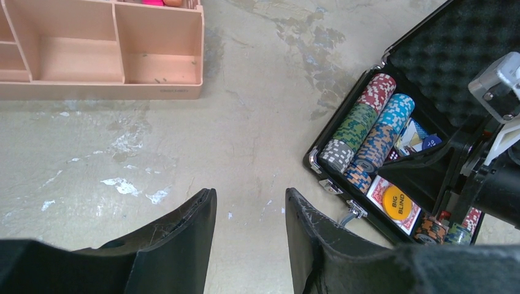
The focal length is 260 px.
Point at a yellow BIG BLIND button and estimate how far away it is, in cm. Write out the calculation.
Pixel: (396, 200)
Opposite edges: (384, 193), (408, 216)
Size in the image = √((408 - 384)² + (216 - 193)²) = 33 px
Real size ≈ 4.9 cm
Distance from the camera = focal length · real size / size in the image = 260 · 4.9 / 33 = 38.6 cm
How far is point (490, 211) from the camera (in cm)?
22.8
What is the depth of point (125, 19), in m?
0.262
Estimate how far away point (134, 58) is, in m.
0.321
